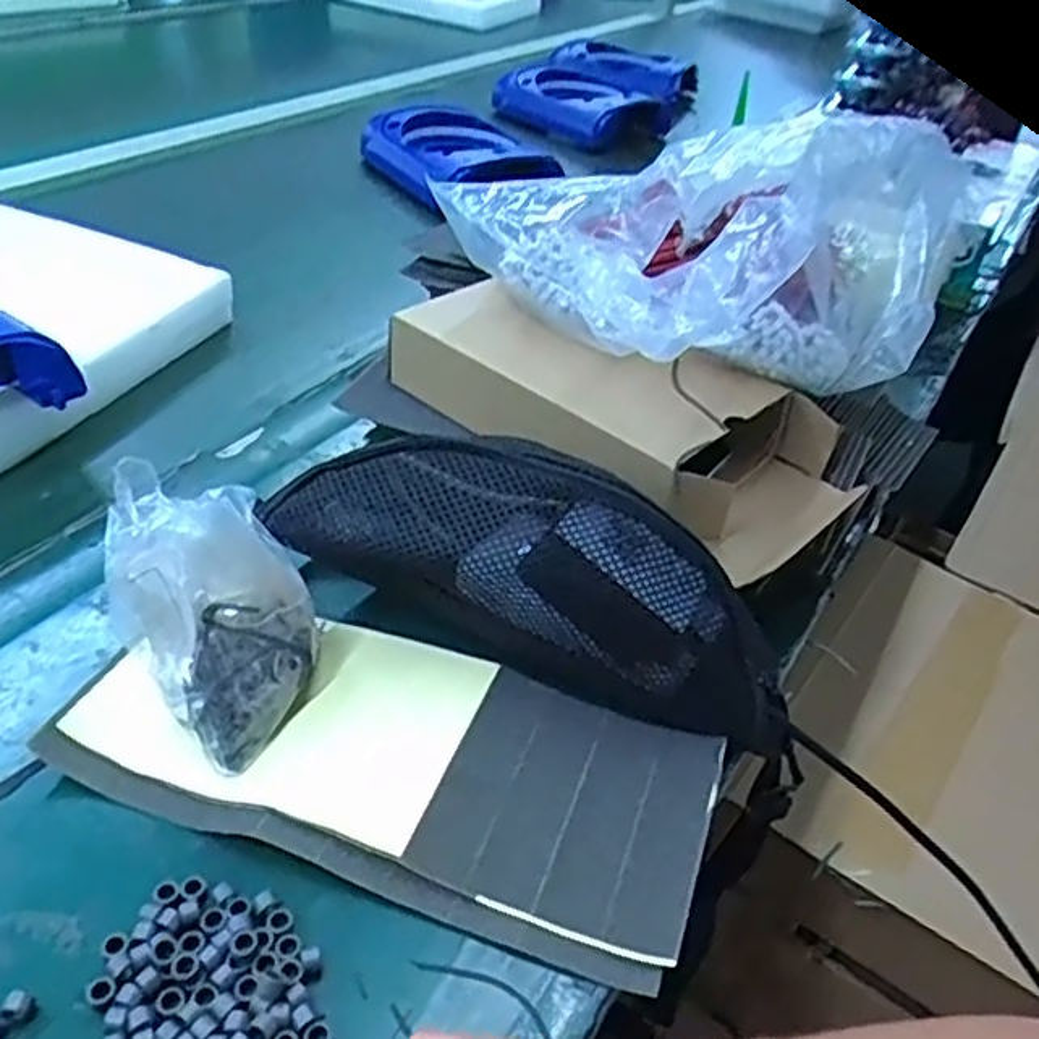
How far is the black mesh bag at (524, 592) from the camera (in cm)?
47.5
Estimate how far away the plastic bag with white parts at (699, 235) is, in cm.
57.4
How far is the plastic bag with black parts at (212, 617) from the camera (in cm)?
44.0
